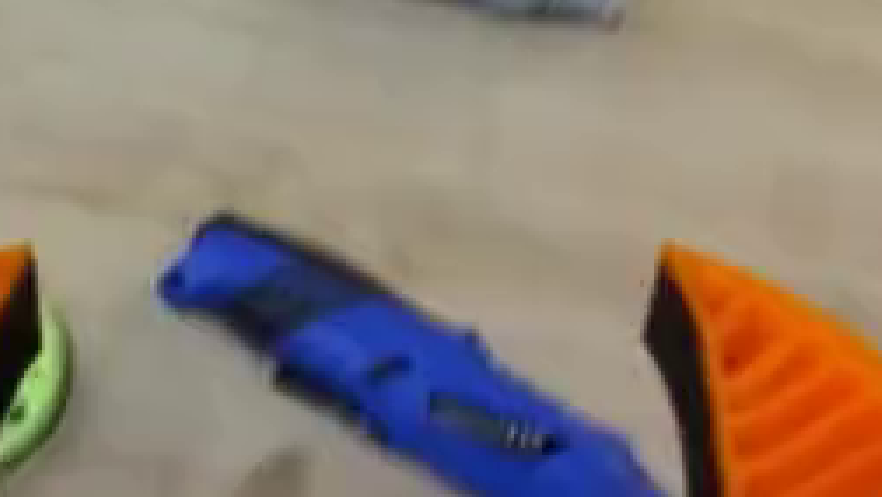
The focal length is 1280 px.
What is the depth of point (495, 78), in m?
0.536
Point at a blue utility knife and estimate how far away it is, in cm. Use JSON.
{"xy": [428, 397], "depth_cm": 45.0}
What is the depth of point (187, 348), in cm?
49.5
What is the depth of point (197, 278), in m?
0.467
